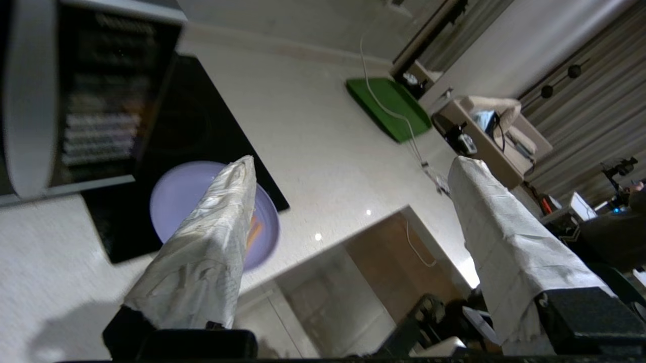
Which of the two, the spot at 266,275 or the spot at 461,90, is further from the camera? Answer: the spot at 461,90
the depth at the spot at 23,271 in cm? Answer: ~35.9 centimetres
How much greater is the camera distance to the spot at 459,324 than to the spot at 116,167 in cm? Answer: ~20.3 centimetres
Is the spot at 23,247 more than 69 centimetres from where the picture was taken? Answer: no
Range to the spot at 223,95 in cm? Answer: ~72.9 centimetres
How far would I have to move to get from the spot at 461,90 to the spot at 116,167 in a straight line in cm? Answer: ~187.9 centimetres
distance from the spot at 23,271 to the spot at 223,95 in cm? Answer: ~48.6 centimetres
